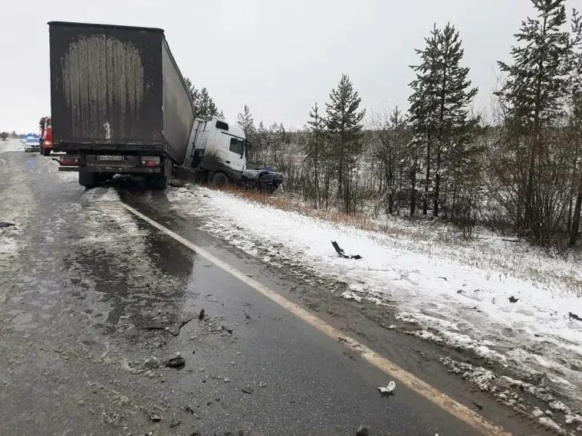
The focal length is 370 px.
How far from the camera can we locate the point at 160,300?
4.02m

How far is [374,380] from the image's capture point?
2703 millimetres

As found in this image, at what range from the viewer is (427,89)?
2447 centimetres

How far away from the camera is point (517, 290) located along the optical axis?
4852mm

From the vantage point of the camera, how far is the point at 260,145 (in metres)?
57.1

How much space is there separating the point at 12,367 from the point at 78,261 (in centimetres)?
279

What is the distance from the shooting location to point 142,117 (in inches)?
449

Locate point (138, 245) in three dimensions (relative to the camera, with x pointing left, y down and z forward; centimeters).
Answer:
(256, 46, 622)

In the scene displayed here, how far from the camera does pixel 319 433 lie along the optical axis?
2.16 metres

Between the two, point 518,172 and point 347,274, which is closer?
point 347,274

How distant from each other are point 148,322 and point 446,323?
9.41ft

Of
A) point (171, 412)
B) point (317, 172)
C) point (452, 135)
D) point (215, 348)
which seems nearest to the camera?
point (171, 412)

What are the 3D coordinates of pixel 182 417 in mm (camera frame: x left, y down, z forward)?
(659, 1206, 2243)

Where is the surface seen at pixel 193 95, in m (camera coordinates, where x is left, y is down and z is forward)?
(13.88, -17.49, 52.79)

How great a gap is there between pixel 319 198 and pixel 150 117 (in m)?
15.2

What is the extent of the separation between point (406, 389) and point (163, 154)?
447 inches

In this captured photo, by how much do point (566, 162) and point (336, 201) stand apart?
44.9 ft

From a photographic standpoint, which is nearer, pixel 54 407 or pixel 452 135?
pixel 54 407

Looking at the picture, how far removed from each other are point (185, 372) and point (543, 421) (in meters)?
2.38

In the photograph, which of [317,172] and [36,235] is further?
[317,172]

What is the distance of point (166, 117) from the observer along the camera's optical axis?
478 inches

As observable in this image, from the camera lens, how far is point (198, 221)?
860cm

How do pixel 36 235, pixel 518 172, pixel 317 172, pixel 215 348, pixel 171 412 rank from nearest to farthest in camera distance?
pixel 171 412 → pixel 215 348 → pixel 36 235 → pixel 518 172 → pixel 317 172
